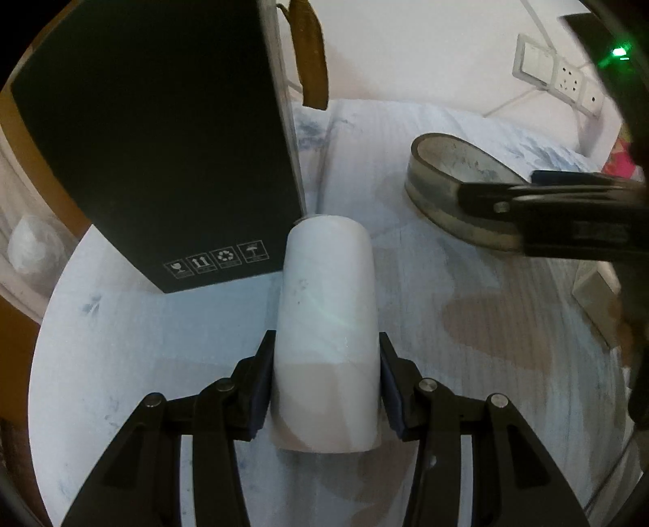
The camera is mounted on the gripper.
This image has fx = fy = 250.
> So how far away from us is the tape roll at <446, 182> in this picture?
13.4 cm
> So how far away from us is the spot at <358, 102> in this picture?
29.4 cm
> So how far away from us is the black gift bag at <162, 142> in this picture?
7.1 cm
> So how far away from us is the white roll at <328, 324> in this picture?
8.8 cm
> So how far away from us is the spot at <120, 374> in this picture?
11.8 cm
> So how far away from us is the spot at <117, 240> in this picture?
10.0 cm
